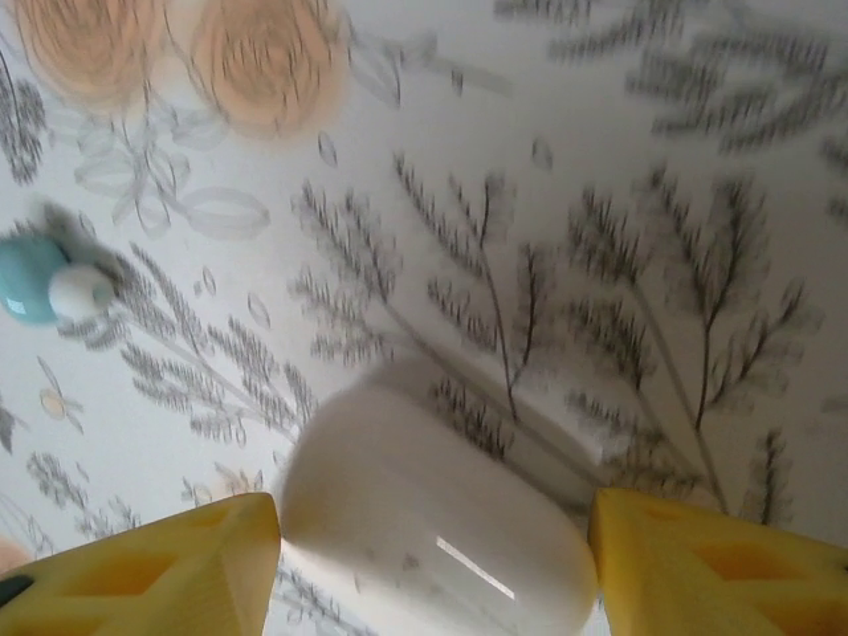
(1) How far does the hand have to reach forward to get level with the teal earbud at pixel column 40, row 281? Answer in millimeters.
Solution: About 36 millimeters
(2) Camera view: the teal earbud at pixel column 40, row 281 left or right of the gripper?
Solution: Left
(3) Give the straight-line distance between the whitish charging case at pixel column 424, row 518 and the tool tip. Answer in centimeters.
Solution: About 0.5 centimeters
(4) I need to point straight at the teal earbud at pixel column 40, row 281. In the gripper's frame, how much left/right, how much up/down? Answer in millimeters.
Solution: Left: 86 millimeters and up: 32 millimeters
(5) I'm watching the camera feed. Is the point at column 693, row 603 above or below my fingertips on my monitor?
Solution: Below
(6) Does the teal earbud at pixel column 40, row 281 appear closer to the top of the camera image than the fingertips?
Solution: Yes
